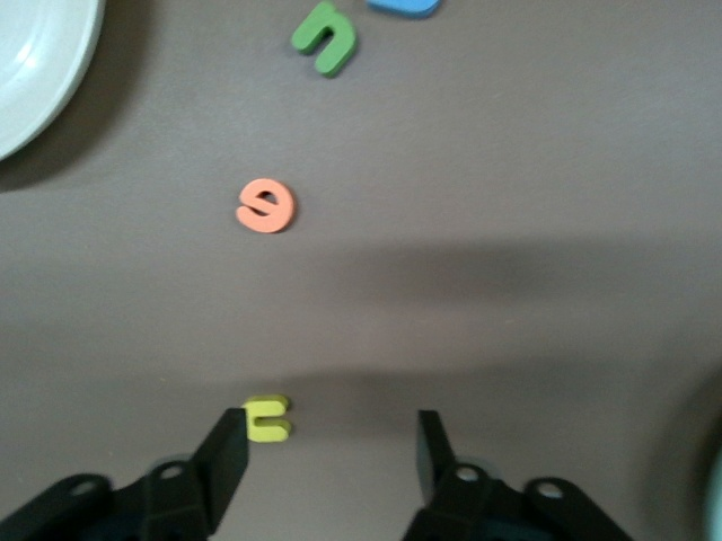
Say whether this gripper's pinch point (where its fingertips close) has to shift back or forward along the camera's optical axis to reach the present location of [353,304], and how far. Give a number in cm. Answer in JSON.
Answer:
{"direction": "forward", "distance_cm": 5.8}

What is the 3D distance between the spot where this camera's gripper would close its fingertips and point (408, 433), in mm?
83

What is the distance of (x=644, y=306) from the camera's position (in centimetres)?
21.8

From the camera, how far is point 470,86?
20.3 centimetres

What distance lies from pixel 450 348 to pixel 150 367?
159 mm

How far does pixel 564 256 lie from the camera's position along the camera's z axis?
215 mm

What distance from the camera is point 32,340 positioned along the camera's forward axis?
0.230 m

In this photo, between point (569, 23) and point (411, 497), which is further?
point (411, 497)

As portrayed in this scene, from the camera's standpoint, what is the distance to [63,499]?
0.331 feet

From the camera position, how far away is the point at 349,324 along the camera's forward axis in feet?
0.734

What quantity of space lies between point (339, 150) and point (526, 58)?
0.316ft

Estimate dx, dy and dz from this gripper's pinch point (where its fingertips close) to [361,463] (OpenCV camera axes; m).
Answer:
(0.010, 0.045, 0.074)

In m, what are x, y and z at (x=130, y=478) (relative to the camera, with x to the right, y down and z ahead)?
(-0.131, 0.116, 0.243)

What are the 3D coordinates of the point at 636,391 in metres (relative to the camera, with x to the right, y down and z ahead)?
(0.142, 0.062, 0.225)

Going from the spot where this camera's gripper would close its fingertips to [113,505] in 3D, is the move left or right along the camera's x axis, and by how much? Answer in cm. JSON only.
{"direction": "left", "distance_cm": 5.1}

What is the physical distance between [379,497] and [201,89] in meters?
0.232

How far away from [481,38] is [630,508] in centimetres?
25.6

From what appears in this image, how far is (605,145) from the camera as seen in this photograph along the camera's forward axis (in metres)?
0.205

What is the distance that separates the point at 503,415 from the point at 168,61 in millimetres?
243

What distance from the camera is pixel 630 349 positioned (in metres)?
0.222

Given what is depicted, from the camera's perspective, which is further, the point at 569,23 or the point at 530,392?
the point at 530,392

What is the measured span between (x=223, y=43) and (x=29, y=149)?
110 mm

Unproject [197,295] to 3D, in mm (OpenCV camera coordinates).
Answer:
(-85, 12, 223)

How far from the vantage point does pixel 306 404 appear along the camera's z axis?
232 millimetres

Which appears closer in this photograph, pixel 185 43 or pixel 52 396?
pixel 185 43
